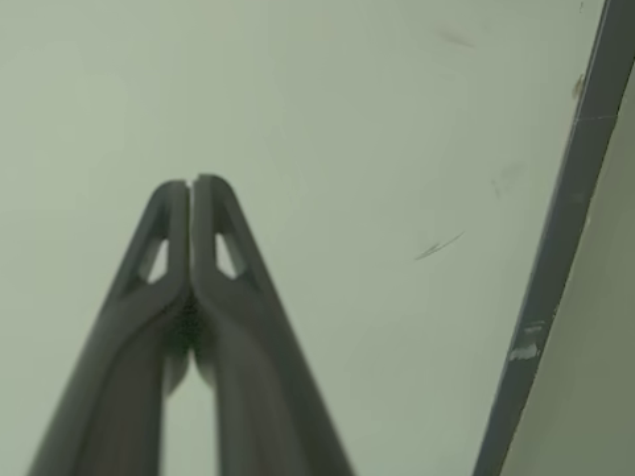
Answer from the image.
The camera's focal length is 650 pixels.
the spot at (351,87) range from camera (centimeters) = 60.1
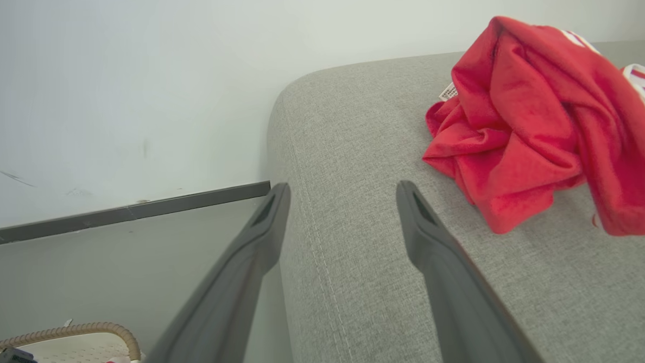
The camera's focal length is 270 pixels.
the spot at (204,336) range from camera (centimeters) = 5.6
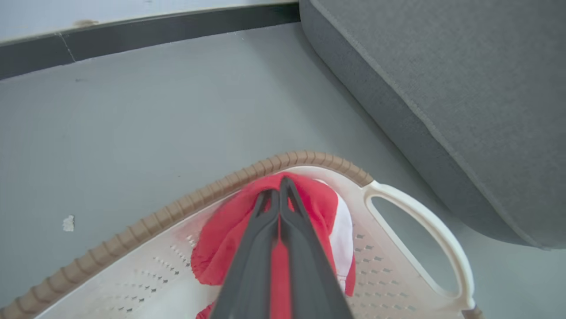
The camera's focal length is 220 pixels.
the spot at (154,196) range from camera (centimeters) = 24.6
